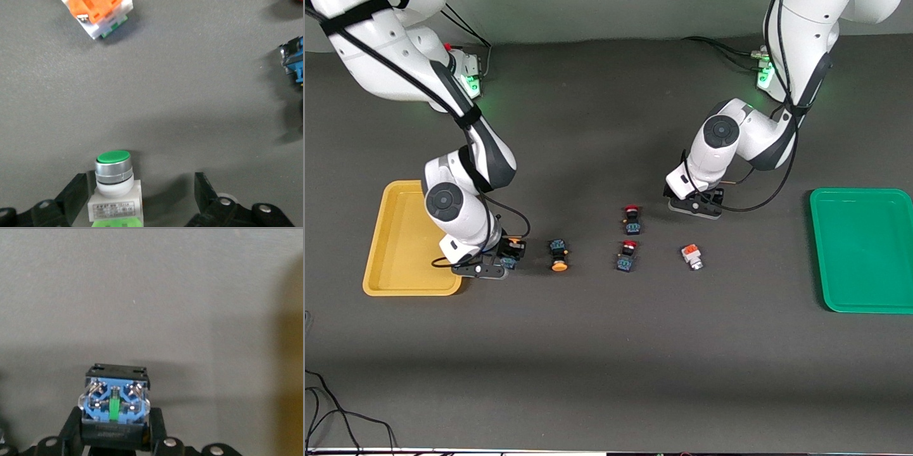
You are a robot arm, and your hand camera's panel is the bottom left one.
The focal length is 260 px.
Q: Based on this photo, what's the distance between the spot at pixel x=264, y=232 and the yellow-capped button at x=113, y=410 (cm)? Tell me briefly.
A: Around 15 centimeters.
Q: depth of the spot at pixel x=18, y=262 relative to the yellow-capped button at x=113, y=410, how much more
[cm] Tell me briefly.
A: Roughly 3 centimeters farther from the camera.
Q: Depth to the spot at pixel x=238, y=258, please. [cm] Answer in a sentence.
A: The spot at pixel x=238, y=258 sits about 18 centimeters away.
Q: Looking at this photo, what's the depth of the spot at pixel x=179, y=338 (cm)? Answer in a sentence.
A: Its depth is about 19 centimeters.
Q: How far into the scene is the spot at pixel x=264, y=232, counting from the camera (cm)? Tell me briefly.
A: Depth: 18 centimeters.
